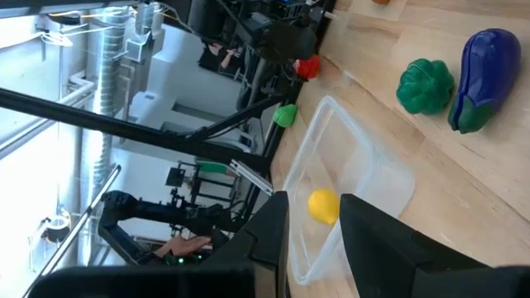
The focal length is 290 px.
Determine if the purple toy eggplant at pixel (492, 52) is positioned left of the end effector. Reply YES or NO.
NO
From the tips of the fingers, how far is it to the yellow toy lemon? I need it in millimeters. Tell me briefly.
I estimate 274 millimeters.
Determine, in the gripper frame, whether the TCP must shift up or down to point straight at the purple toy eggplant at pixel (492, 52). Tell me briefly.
Shift up.
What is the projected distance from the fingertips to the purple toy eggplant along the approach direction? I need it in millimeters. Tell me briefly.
About 116 millimeters along the axis.
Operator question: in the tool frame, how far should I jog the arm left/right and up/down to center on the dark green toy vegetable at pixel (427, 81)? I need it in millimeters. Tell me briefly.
Go 113 millimeters right and 28 millimeters up.
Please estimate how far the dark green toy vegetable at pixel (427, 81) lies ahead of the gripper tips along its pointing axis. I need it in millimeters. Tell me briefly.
About 159 millimeters, forward only.
